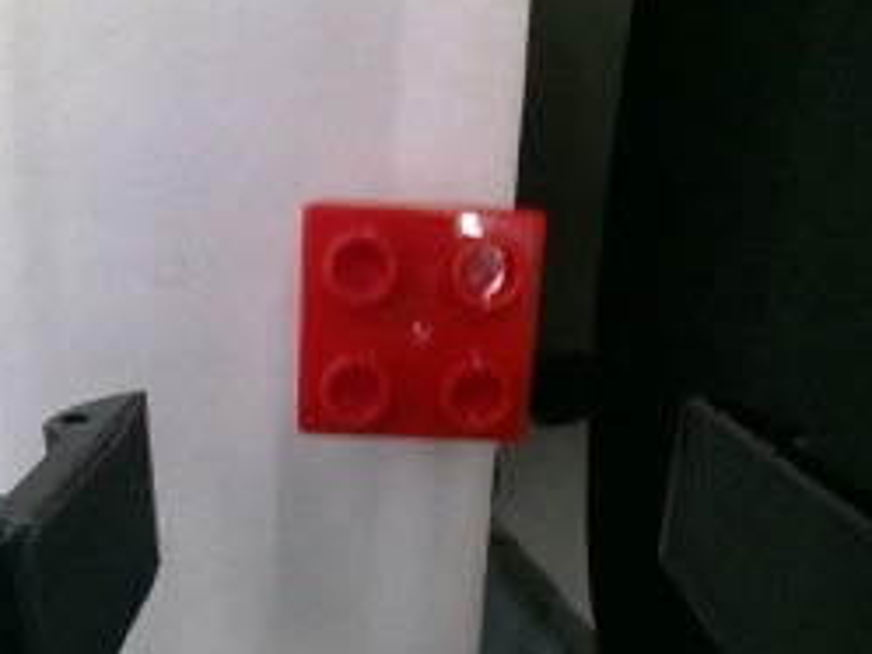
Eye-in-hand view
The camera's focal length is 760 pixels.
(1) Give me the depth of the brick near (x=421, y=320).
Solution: 10cm or so.
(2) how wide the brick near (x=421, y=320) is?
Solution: That'd be about 3cm.
